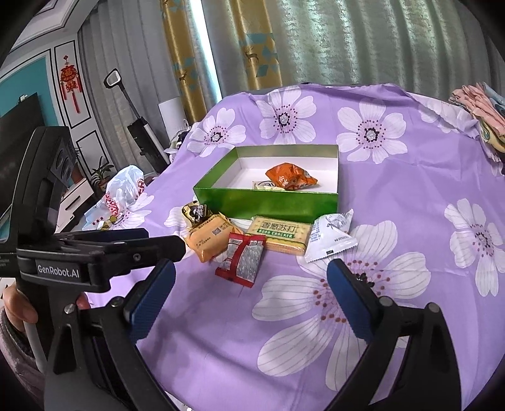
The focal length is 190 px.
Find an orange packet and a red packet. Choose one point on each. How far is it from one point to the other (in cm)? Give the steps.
Orange packet: at (291, 176), depth: about 37.5 cm
Red packet: at (241, 258), depth: about 26.8 cm
Gap in the image plane: about 16.0 cm
Depth gap = 37.5 - 26.8 = 10.7 cm
Distance = sqrt(gap in the image plane^2 + depth gap^2) = sqrt(16.0^2 + 10.7^2) = 19.2 cm
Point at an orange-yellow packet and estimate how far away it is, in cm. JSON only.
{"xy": [211, 236], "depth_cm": 31.1}
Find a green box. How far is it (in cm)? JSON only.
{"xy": [268, 200], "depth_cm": 31.6}
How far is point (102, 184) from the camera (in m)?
1.719
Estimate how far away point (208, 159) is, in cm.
63.3
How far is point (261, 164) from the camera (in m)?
0.508
